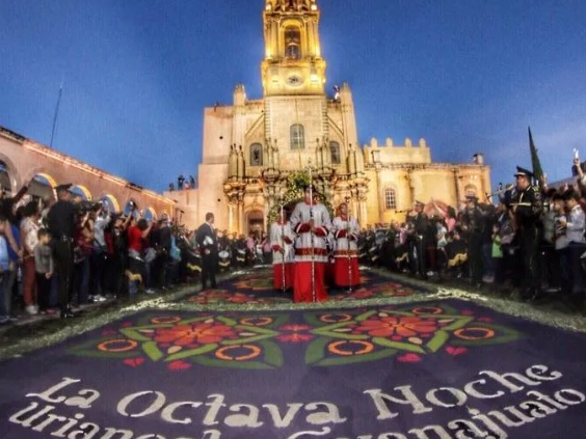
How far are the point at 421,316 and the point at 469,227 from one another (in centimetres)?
443

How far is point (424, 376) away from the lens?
278 cm

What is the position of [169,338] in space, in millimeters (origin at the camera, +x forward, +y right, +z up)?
(4227, -1345, -1309)

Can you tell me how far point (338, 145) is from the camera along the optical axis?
34.0 m

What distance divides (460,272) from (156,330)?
776 centimetres

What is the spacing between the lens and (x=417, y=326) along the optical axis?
14.3 feet

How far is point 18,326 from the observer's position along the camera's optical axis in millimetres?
5021

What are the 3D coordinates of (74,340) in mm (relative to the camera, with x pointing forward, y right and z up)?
(4148, -2346, -1306)

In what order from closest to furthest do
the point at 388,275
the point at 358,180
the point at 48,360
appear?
the point at 48,360 → the point at 388,275 → the point at 358,180

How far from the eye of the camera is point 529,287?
229 inches

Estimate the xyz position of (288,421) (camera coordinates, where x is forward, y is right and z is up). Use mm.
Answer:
(2198, -26, -1162)

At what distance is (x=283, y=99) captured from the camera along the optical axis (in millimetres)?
33244

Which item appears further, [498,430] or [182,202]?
[182,202]

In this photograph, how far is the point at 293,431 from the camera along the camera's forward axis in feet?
6.86

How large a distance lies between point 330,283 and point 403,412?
7125 millimetres

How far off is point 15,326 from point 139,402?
11.9 ft

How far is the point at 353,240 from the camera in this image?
9.37 m

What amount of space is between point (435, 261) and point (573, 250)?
5.27m

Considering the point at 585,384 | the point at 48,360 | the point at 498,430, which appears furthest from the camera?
the point at 48,360

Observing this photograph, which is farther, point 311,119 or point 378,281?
point 311,119

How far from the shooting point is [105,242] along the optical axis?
8049 millimetres

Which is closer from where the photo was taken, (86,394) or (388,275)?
(86,394)

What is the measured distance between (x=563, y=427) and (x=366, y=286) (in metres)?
7.07
